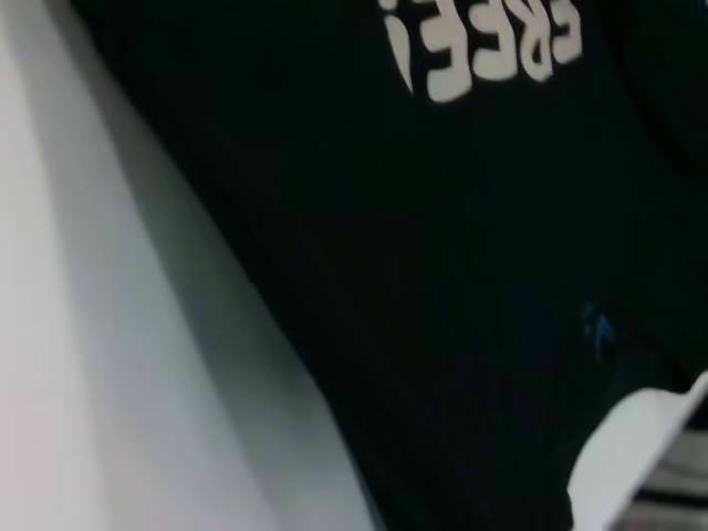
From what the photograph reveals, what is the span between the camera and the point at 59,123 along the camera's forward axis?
0.588 ft

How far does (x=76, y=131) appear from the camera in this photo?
0.18 meters

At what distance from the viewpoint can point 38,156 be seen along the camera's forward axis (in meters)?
0.17

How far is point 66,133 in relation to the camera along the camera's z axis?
0.591ft

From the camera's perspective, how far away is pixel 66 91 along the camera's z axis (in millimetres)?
181

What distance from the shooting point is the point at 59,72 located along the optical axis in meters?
0.18

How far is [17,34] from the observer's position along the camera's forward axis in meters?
0.17
